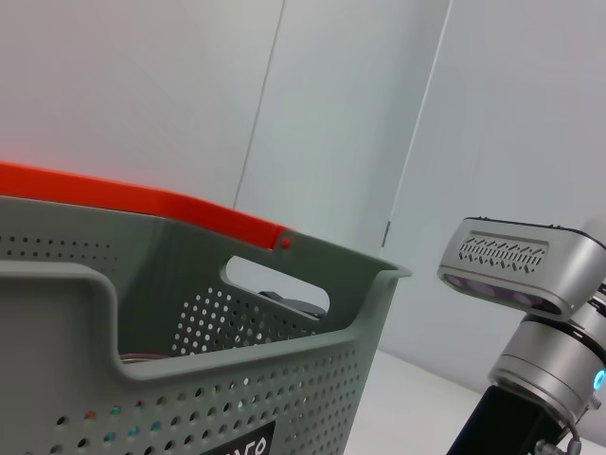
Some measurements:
Seen from the camera, pixel 108,203 lies at a depth of 48.0 centimetres.
Pixel 204,67 appears at a camera distance of 53.4 centimetres.
The real-world distance between pixel 601,113 and pixel 158,67 is approximately 61.9 centimetres.
